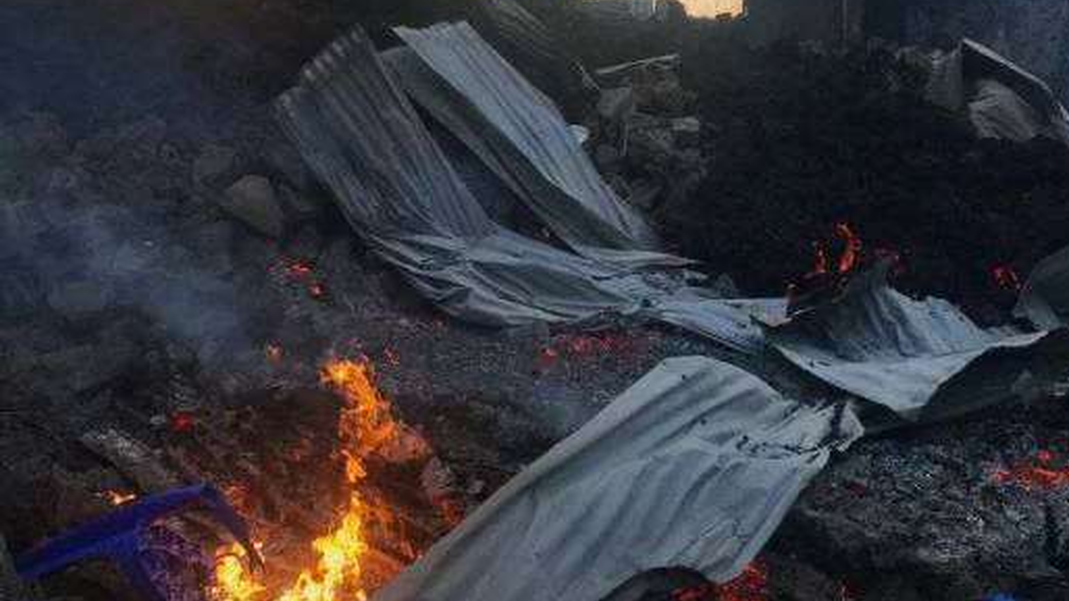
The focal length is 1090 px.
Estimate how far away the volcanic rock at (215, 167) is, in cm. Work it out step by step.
Edges: (192, 163), (237, 163)
True span ≈ 29.9 cm
Span in pixels = 237 - 192 = 45 px
Depth = focal length * true span / span in pixels = 1090 * 29.9 / 45 = 724.2 cm
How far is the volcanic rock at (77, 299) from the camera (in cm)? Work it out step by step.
Edges: (48, 303), (116, 295)
True span ≈ 35.7 cm
Span in pixels = sqrt((116 - 48)^2 + (303 - 295)^2) = 68 px
Depth = focal length * true span / span in pixels = 1090 * 35.7 / 68 = 572.2 cm
